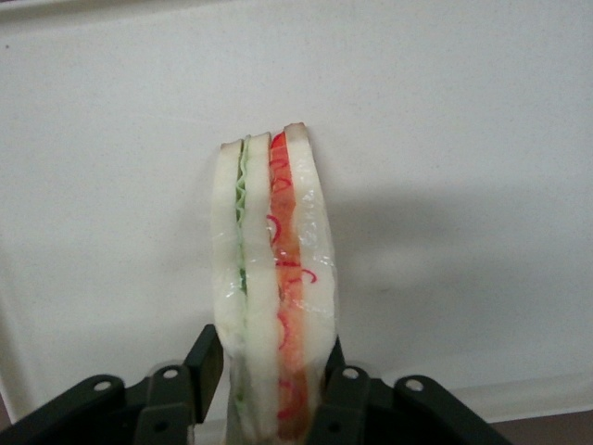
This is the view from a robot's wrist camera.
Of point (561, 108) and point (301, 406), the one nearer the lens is point (301, 406).
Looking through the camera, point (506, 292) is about 0.212 m away.
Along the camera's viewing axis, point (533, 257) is 0.208 m out.
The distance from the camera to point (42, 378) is 0.222 m.
